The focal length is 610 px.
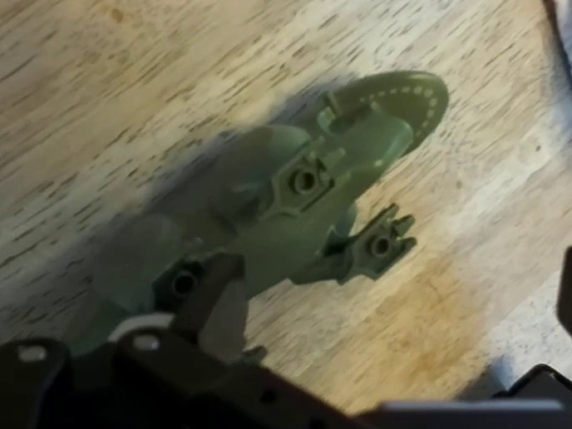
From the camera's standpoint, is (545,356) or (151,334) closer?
(151,334)

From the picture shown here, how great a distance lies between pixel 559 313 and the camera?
16.3 cm

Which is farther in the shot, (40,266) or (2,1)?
(40,266)

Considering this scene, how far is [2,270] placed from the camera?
0.186 metres

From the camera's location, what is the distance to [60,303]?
0.198 meters

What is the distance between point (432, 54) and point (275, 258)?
0.366ft

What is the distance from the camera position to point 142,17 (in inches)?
7.04

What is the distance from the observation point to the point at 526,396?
11.43 inches

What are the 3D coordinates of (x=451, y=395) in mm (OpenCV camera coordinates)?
(83, 91, 312)

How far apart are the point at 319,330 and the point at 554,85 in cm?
15.0

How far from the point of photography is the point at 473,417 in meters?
0.095

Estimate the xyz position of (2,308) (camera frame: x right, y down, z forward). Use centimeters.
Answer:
(-8.8, 2.9, 19.0)

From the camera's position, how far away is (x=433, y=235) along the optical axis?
26.7 cm

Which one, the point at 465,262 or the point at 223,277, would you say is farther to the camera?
the point at 465,262

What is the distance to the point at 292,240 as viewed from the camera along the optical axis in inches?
6.80

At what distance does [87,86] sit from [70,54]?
10mm

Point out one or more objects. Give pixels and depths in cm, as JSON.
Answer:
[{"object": "green toy", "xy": [280, 248], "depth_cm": 17.3}]
